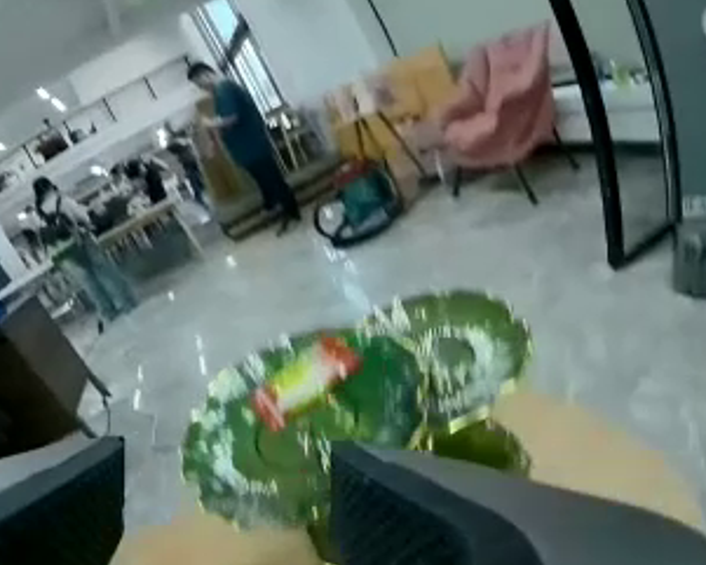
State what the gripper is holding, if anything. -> The gripper isn't holding anything; its dark jaws are open.
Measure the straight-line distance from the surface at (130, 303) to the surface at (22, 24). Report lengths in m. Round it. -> 2.9 m
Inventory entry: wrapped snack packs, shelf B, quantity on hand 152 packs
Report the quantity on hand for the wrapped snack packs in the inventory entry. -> The inventory entry lists 152 packs on hand.
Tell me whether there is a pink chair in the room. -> Yes, there is a pink chair in the background.
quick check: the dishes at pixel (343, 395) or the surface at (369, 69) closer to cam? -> the dishes at pixel (343, 395)
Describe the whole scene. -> Green dishes with shiny gold edges sit on a light brown surface in the foreground, and one holds a red and yellow wrapped item. Behind them is a room with a glossy grey floor, a pink chair and a black-framed glass door or panel. A person in dark clothes stands near the back, and more people are around tables on the left.
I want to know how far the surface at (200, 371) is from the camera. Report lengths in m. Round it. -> 1.7 m
